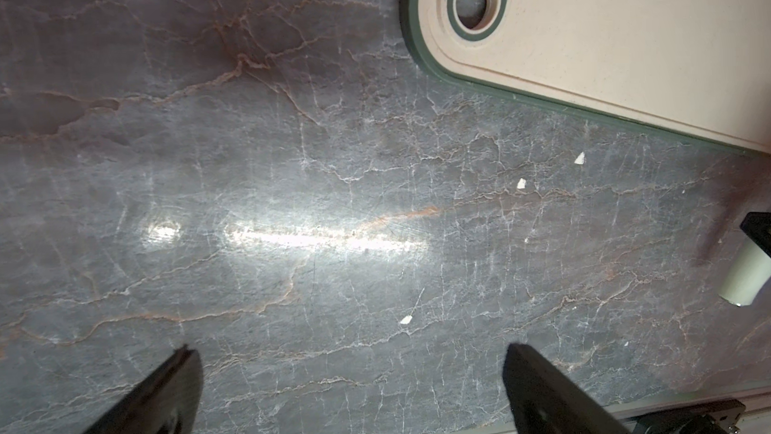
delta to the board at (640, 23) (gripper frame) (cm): 17.3 right; 8.1 up; 14.8 forward
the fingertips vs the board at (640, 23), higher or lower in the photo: lower
